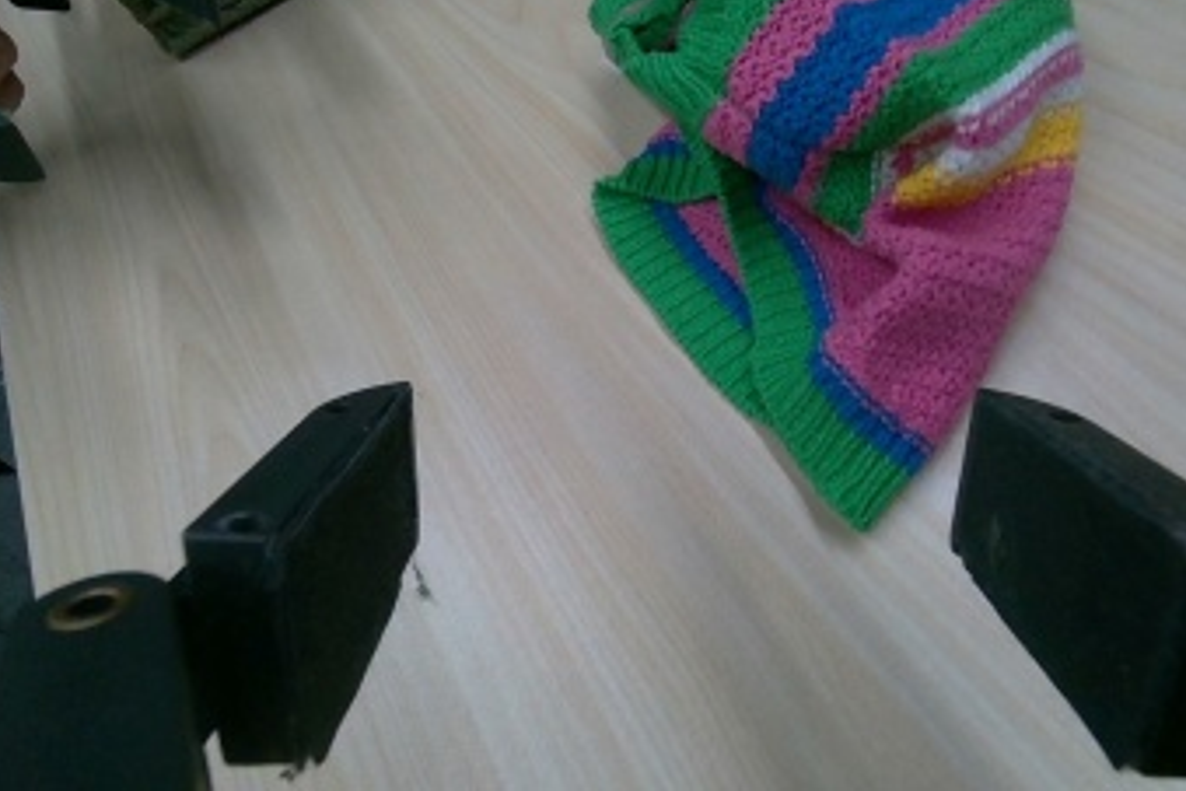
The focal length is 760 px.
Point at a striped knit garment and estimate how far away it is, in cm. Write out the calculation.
Pixel: (830, 215)
Opposite edges: (610, 239), (1051, 239)
Apparent size = 1051 - 610 = 441 px
Physical size ≈ 11.7 cm
Distance = focal length * physical size / apparent size = 760 * 11.7 / 441 = 20.2 cm
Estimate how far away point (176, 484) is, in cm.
23.7
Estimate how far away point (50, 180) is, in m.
0.33
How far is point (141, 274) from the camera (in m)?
0.29
